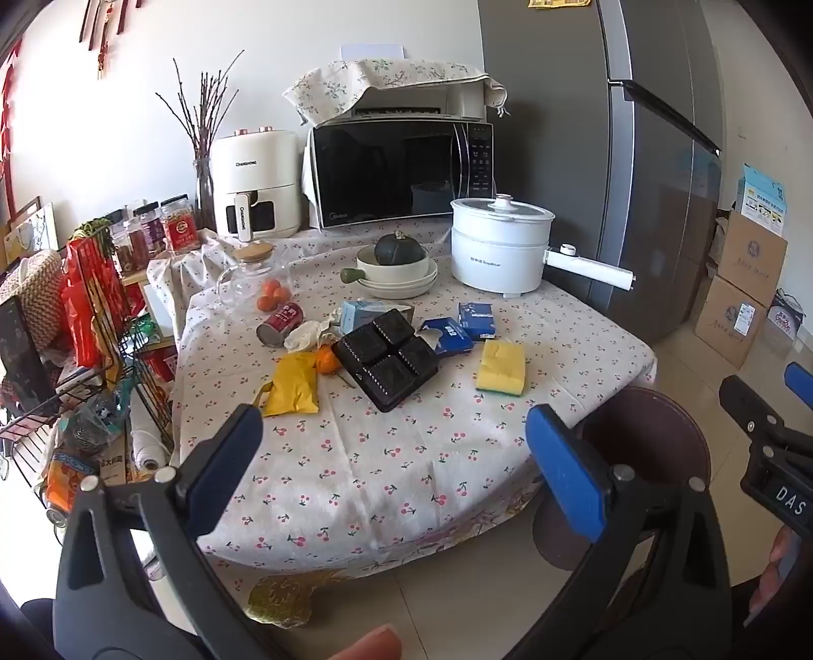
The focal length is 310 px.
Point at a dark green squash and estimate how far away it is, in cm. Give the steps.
Pixel: (396, 248)
Edges: (374, 252), (419, 244)
Apparent size = √((419 − 374)² + (252 − 244)²) = 46 px
Real size ≈ 9.4 cm
Depth = focal length × real size / apparent size = 310 × 9.4 / 46 = 63.3 cm
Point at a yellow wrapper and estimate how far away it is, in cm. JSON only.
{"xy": [292, 388], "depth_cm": 39.4}
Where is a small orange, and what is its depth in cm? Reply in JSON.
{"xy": [267, 303], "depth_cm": 59.8}
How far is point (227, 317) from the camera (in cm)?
59.2
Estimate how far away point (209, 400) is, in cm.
39.2
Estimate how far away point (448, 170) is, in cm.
69.9
